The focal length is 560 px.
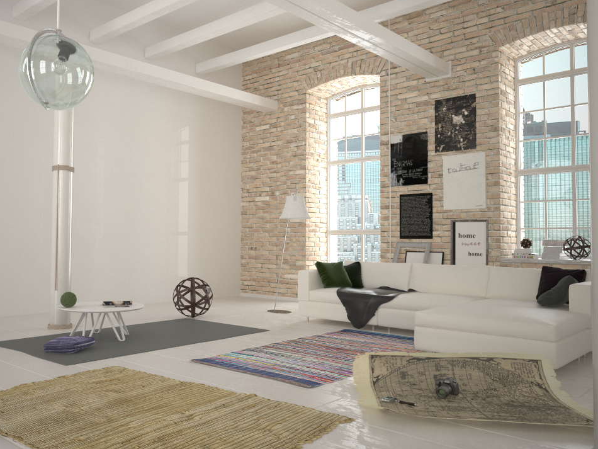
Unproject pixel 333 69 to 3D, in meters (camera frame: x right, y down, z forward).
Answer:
(0.57, -2.64, 9.73)

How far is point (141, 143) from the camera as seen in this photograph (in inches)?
355

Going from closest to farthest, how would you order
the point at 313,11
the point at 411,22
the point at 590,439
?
the point at 590,439
the point at 313,11
the point at 411,22

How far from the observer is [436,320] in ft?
16.9

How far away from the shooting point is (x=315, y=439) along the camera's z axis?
296 cm

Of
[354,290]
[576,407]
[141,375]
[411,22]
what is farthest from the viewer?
[411,22]

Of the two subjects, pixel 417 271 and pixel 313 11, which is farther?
pixel 417 271

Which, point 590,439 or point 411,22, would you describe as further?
point 411,22

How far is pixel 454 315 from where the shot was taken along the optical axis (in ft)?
16.7

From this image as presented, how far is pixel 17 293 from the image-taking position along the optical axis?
7265 mm

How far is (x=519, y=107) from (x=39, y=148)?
6919mm

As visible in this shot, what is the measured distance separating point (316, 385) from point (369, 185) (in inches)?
249

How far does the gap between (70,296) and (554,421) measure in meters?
4.27

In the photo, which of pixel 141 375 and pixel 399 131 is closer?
pixel 141 375

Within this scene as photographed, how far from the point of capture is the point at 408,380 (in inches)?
166

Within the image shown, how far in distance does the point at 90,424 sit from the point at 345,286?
15.8 feet

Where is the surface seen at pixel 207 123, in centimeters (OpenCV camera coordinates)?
(-169, -187, 1023)

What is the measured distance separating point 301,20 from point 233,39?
1.45 m

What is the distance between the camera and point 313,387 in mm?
4048

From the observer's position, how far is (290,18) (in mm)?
9430

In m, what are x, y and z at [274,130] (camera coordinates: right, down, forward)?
(-0.47, -1.76, 10.48)

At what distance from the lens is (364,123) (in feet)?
33.3

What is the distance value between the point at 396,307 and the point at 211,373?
2872mm
